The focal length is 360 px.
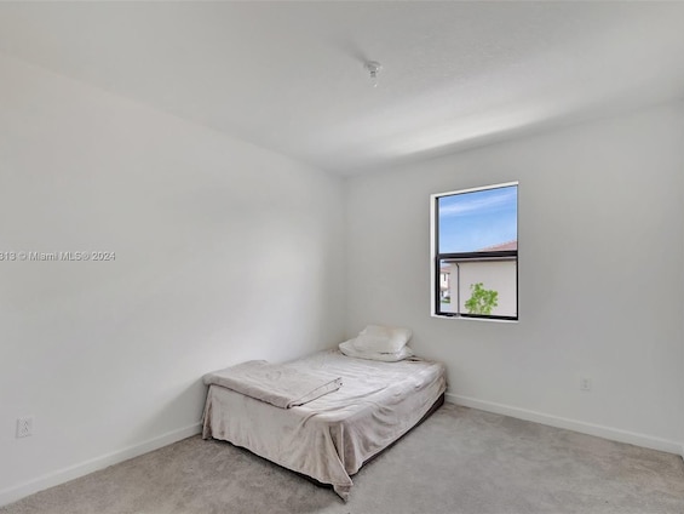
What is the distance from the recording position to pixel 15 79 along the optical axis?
2101mm

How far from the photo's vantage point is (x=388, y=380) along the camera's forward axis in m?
2.98

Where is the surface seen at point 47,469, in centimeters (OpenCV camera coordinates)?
(-173, 125, 216)

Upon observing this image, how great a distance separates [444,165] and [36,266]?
3369 mm

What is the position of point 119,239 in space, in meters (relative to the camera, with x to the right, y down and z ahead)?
(-1.54, -0.12, 2.53)

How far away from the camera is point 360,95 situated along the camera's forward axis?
245cm

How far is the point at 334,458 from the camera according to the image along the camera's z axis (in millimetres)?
2116

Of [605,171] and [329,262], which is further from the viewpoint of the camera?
[329,262]

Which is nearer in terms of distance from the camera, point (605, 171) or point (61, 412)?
point (61, 412)

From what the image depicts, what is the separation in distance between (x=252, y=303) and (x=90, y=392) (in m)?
1.36

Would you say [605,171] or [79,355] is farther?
[605,171]

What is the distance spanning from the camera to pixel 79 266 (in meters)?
2.34

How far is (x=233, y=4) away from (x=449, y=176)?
258 centimetres

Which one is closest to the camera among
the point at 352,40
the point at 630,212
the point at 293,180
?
the point at 352,40

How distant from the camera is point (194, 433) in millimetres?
2874

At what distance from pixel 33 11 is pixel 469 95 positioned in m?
2.41

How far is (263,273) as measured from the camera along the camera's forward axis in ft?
11.5

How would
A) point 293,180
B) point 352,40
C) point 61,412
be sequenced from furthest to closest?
point 293,180, point 61,412, point 352,40

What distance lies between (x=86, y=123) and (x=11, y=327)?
1319mm

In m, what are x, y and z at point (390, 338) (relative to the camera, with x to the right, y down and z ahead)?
(0.50, 0.84, 3.71)

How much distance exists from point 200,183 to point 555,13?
258cm

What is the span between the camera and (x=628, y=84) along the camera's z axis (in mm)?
2296

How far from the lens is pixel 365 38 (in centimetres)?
187
